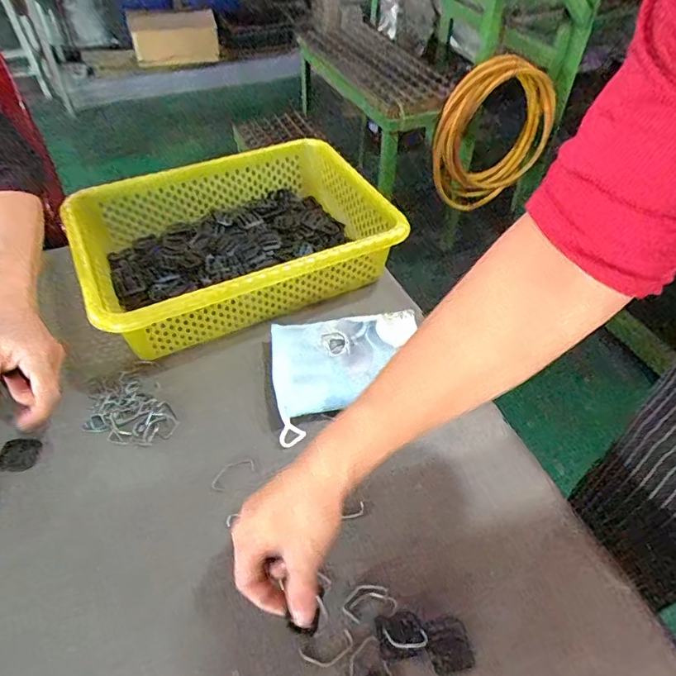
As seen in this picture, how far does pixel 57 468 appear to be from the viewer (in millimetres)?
452

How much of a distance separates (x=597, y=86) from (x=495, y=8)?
0.410 m

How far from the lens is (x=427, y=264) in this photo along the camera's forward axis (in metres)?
1.628

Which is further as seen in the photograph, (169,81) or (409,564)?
(169,81)

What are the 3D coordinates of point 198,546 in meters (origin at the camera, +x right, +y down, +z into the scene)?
(-0.115, 0.173, 0.406)

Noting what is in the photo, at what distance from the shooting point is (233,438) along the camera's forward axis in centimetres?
47.6

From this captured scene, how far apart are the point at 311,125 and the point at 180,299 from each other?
1.750 meters

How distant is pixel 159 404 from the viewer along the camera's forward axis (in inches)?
19.35

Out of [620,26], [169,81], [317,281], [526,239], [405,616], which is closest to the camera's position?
[526,239]

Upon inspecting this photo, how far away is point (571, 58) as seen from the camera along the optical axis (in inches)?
50.31

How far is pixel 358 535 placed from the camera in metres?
0.410

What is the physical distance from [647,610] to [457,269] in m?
1.387

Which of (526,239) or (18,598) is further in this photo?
(18,598)

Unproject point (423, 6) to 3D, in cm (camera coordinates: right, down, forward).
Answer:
(34.7, -134.4, 198.8)

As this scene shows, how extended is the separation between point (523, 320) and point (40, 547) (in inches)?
16.46

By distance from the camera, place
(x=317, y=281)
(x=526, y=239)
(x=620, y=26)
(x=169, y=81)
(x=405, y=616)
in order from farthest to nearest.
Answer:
1. (x=169, y=81)
2. (x=620, y=26)
3. (x=317, y=281)
4. (x=405, y=616)
5. (x=526, y=239)

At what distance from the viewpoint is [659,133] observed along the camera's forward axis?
22.2 centimetres

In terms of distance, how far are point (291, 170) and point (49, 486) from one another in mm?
495

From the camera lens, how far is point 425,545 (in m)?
0.409

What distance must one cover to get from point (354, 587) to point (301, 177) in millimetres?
541

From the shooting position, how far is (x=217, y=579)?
0.388 meters

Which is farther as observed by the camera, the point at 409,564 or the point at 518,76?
the point at 518,76

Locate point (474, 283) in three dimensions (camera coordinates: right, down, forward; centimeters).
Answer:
(8.7, -3.4, 31.2)
